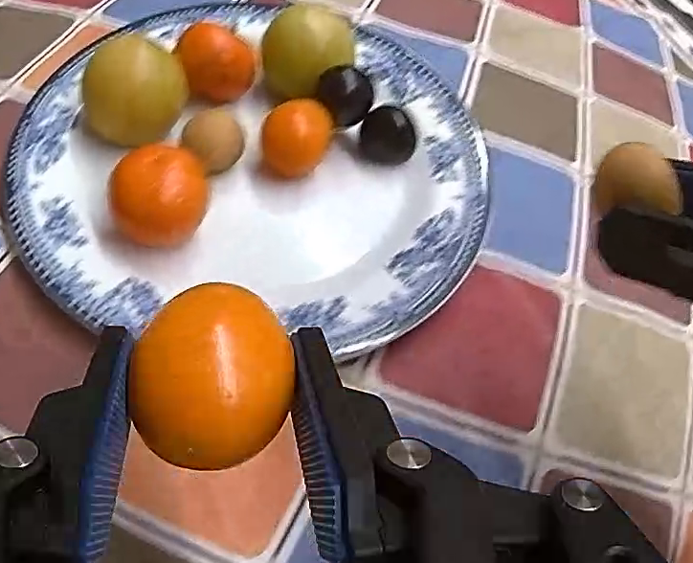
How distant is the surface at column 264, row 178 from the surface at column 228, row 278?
In the real scene, the surface at column 228, row 278 and the surface at column 264, row 178 are separated by 5.4 cm, point to point.

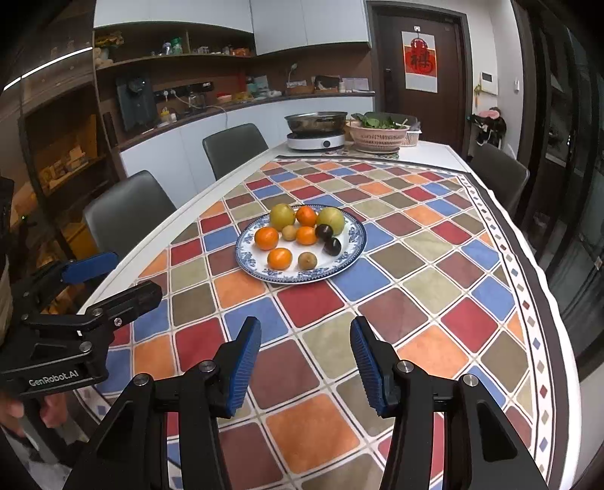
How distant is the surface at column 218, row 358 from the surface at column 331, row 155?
In the real scene, the surface at column 331, row 155 and the surface at column 218, row 358 are separated by 84.0 cm, point to point.

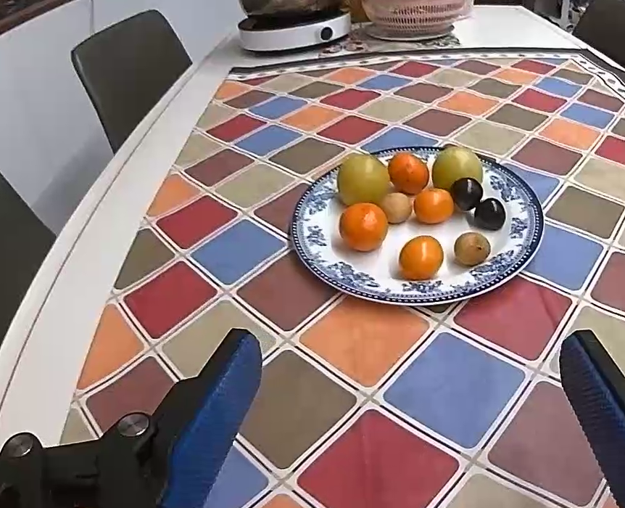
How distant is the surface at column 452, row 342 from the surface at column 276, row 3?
In the real scene, the surface at column 276, row 3 and the surface at column 452, row 342 are separated by 77.5 cm, point to point.

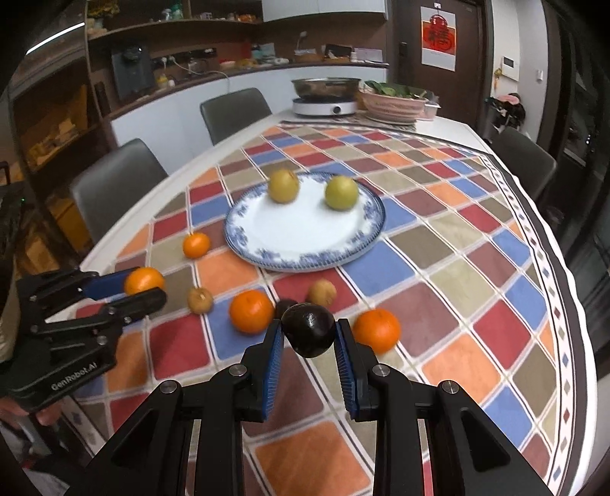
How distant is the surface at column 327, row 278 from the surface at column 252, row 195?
In the real scene, the surface at column 252, row 195 and the surface at column 327, row 278 are separated by 19.4 cm, point to point.

